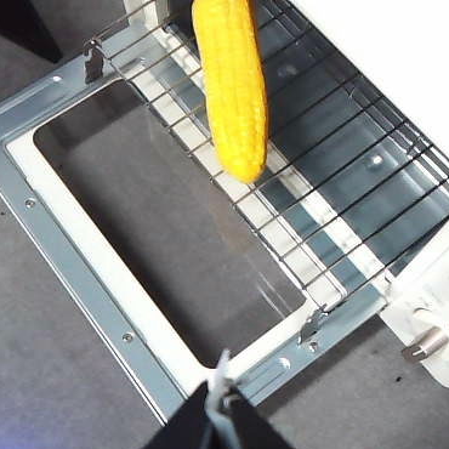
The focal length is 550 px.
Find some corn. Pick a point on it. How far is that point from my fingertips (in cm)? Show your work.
Where the fingertips would meet: pixel (217, 395), depth ~ 13.4 cm
Corn: pixel (226, 30), depth ~ 32.8 cm
Forward = object depth - fingertip depth = 32.8 - 13.4 = 19.4 cm
Right of the fingertips ~ 0.5 cm
Down from the fingertips ~ -18.1 cm
Straight-line distance = sqrt(forward**2 + right**2 + down**2) = sqrt(19.4**2 + 0.5**2 + (-18.1)**2) = 26.5 cm
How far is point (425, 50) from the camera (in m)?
0.220
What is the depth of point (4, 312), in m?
0.402
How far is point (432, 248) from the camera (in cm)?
27.2
